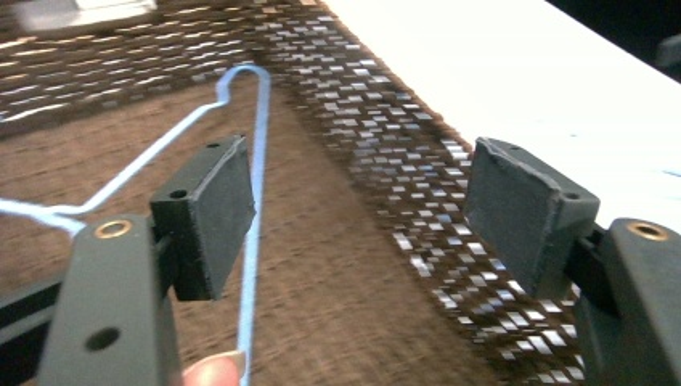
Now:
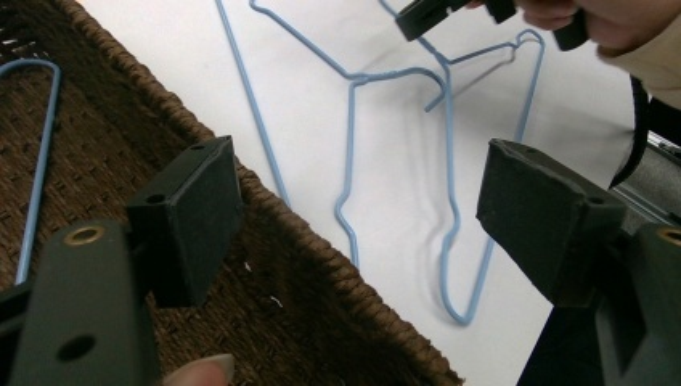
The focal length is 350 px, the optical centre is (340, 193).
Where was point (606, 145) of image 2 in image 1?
out of view
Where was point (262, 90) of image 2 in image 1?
hidden
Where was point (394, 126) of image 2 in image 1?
hidden
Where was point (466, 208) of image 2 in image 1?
hidden
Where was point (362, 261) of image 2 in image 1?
hidden
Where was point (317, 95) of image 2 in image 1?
[462, 129]
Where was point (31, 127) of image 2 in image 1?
[247, 119]
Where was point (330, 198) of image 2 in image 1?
hidden
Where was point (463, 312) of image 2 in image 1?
hidden
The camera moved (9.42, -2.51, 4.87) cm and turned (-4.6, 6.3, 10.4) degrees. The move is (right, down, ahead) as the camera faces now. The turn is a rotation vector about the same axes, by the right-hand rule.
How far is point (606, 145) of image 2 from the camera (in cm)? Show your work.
Match in image 1: out of view, so can't triangulate
Estimated depth ≈ 36.0 cm
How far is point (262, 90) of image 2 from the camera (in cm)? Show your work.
Match in image 1: hidden, so can't triangulate
Estimated depth ≈ 31.8 cm
